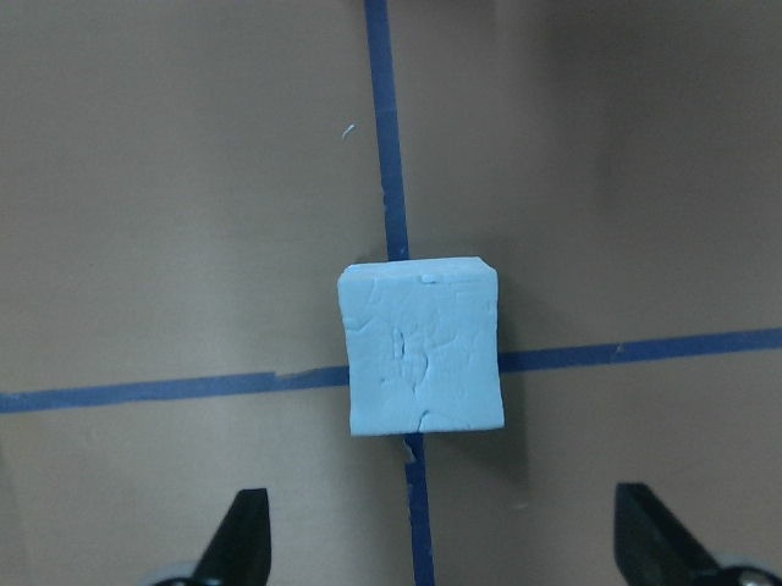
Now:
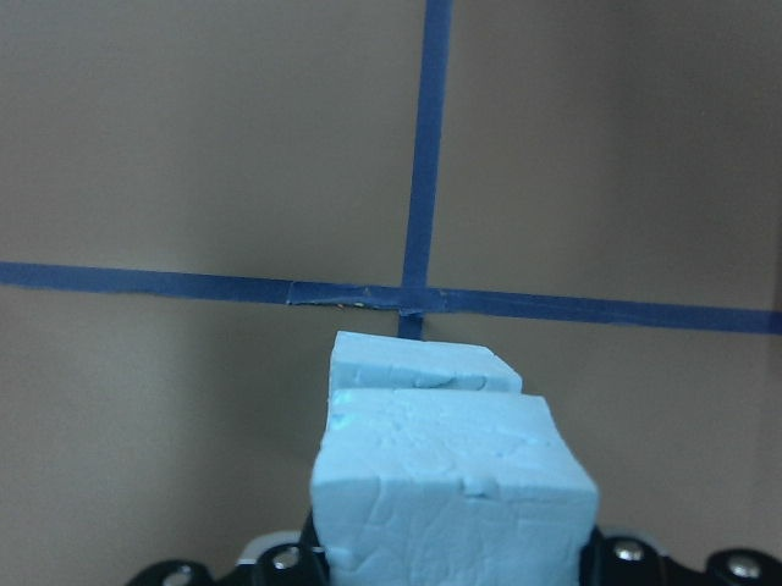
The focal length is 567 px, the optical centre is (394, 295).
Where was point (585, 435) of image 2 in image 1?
out of view
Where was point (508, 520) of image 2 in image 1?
moved
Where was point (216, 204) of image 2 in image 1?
out of view
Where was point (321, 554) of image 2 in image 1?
on the gripper
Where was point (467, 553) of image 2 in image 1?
moved
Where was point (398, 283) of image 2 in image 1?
out of view
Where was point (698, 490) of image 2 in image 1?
out of view
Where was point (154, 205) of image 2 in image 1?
out of view
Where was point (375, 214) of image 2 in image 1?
out of view
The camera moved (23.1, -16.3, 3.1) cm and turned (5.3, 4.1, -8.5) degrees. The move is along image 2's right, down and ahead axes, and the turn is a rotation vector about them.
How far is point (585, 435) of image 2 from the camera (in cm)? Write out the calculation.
In image 1: out of view, so can't triangulate
Depth ≈ 23.8 cm
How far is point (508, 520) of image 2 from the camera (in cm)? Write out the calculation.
In image 1: it moved, so can't triangulate
Depth ≈ 11.5 cm
